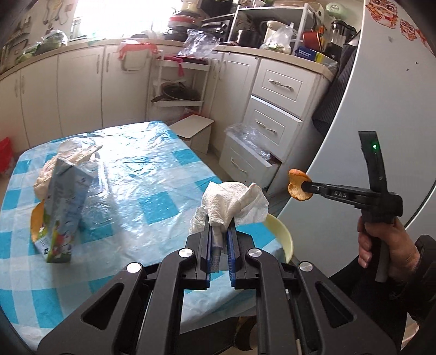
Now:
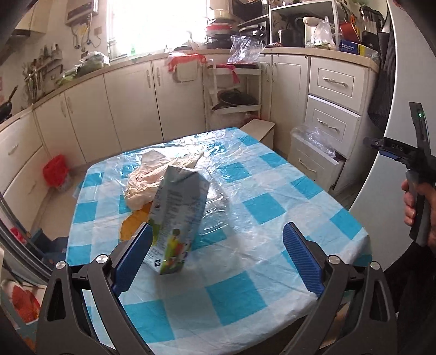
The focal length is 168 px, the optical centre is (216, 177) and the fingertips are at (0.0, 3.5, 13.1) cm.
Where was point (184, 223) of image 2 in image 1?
[62, 215]
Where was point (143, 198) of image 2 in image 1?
[44, 188]
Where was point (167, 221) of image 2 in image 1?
[54, 212]
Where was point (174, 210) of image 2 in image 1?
[57, 202]
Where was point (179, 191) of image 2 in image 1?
[61, 183]
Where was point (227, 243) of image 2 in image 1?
[113, 240]
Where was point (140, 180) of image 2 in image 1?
[48, 170]
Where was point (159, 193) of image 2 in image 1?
[50, 184]
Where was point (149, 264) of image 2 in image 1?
[41, 252]
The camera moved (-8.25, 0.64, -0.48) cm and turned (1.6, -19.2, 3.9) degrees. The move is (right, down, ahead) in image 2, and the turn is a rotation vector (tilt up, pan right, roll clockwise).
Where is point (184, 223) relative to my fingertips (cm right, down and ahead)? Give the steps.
Match in image 1: (62, 215)
Lens distortion: too large to triangulate
Depth ≈ 17.5 cm
Right of the camera ≈ -3.5 cm
Down from the camera ≈ 4.9 cm
From the fingertips = (right, down, depth) − fingertips = (-3.5, 4.9, 17.5) − (0.0, 3.5, 13.1) = (-3.5, 1.4, 4.4) cm
Would closing now pinch that exact spot? no
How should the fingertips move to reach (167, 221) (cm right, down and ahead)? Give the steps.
Match in image 1: (54, 212)
Lens distortion: too large to triangulate
Depth ≈ 18.4 cm
Right of the camera ≈ -5.7 cm
Down from the camera ≈ 5.0 cm
From the fingertips = (right, down, depth) − fingertips = (-5.7, 5.0, 18.4) − (0.0, 3.5, 13.1) = (-5.7, 1.5, 5.3) cm
Would closing now pinch that exact spot? no
